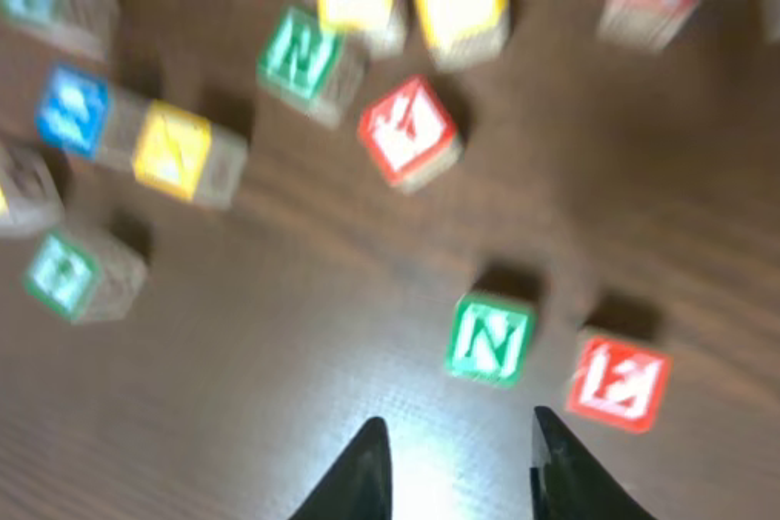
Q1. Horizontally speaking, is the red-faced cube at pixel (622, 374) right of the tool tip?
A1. yes

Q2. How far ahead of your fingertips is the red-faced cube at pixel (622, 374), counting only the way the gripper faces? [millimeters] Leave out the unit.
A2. 83

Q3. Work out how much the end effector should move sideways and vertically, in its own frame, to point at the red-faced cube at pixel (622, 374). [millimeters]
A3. right: 65 / down: 41

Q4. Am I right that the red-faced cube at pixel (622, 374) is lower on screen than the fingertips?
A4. no

